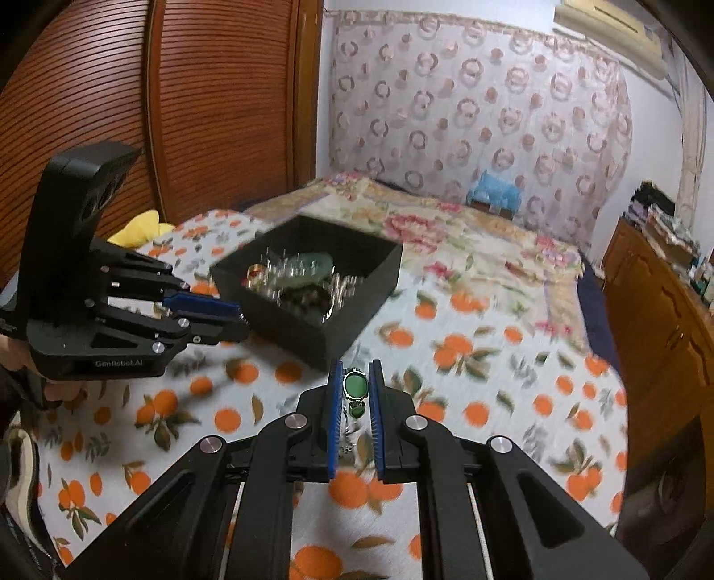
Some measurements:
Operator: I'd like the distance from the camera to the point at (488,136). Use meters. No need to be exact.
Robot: ~1.5 m.
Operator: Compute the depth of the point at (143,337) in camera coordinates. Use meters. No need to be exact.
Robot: ~0.1 m.
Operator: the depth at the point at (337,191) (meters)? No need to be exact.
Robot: ~1.3 m.
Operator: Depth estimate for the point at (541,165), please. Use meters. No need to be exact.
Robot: ~1.4 m.
